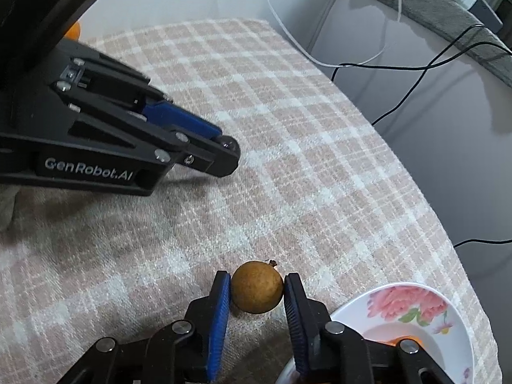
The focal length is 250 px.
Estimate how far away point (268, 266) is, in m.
0.120
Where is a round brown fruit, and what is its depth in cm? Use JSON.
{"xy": [257, 292], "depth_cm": 11.1}
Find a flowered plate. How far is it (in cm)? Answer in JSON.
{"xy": [453, 326], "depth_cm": 12.8}
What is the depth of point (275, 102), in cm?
21.7
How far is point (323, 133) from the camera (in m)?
0.212
